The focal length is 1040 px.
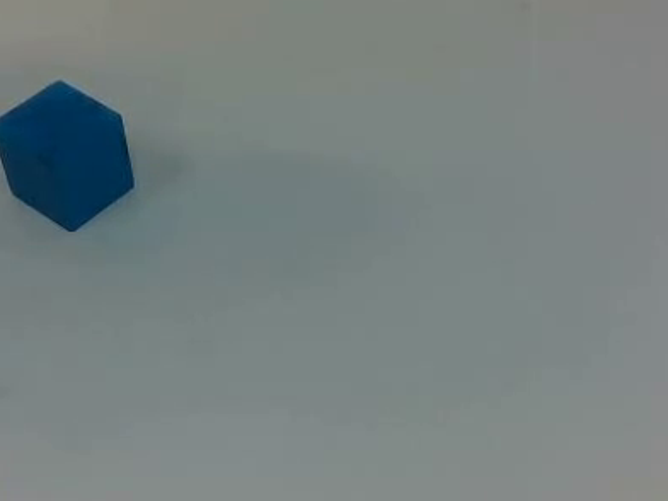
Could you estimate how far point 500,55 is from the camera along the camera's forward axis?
669 mm

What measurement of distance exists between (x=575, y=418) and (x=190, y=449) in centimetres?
17.4

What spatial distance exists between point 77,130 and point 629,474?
1.034ft

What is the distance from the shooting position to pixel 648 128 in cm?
61.9

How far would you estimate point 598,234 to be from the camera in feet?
1.830

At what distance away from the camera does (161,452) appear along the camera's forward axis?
45.5 cm

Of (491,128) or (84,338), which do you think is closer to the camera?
(84,338)

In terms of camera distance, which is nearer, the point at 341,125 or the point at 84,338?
the point at 84,338

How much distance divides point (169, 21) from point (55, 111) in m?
0.170

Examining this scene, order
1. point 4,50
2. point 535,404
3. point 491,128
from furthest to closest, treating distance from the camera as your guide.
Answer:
point 4,50 → point 491,128 → point 535,404

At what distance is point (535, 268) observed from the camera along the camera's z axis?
1.770 feet

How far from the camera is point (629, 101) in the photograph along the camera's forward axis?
2.089 ft

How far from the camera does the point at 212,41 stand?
676 mm

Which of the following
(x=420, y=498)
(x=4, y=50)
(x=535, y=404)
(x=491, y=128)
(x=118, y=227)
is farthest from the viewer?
(x=4, y=50)

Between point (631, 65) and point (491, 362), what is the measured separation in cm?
25.5

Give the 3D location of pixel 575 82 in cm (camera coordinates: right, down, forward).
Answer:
(14.4, -10.0, 65.0)

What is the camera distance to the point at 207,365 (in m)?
0.491

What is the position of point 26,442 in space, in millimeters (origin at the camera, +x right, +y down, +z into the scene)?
(-139, 86, 457)

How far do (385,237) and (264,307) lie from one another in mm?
80

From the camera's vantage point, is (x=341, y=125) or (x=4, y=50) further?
(x=4, y=50)

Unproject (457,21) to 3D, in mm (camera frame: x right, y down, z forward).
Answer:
(78, -146, 694)

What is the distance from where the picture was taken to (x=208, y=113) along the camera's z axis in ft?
2.055

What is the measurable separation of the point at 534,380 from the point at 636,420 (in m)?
0.047
